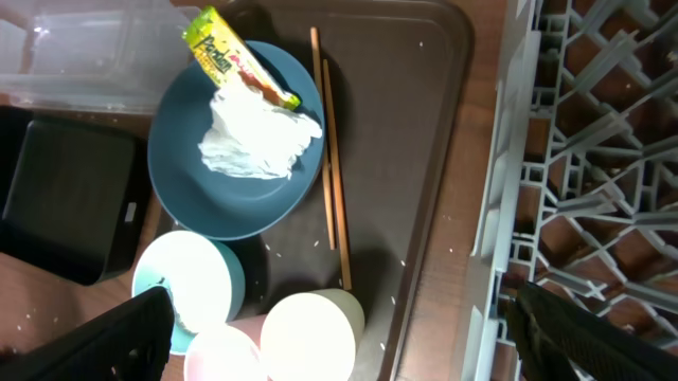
Q1. right of the claw: the bowl seen at (225, 206)?
A1. No.

Q2. Measure how far the snack wrapper seen at (227, 59) is from the gripper's fingertips.
A2. approx 32.0cm

Q3. i need the depth for the bowl seen at (225, 206)
A3. That's 37.9cm.

